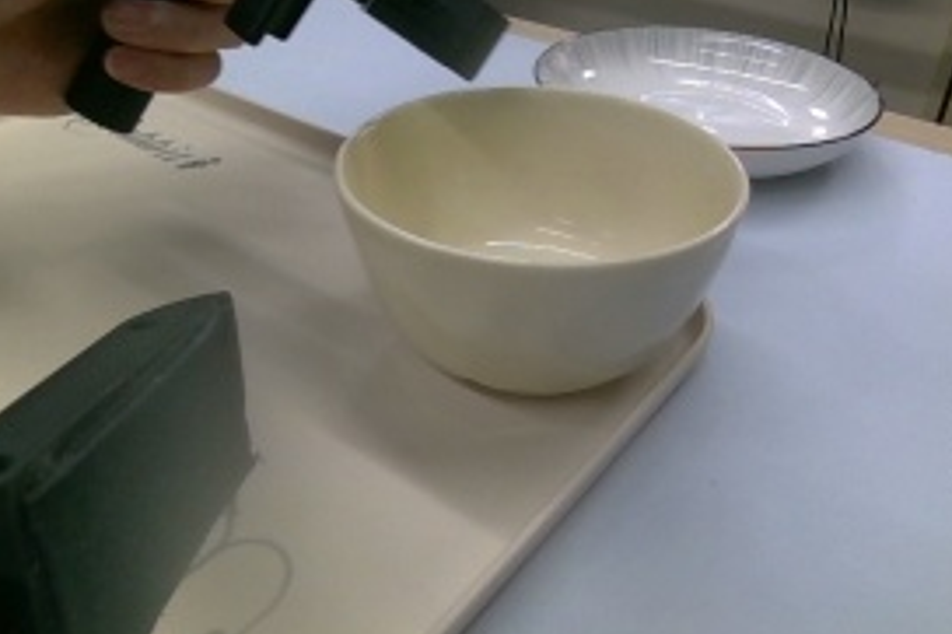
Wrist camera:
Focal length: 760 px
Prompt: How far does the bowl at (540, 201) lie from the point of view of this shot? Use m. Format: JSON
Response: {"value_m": 0.293}

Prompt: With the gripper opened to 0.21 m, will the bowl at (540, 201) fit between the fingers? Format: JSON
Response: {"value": true}

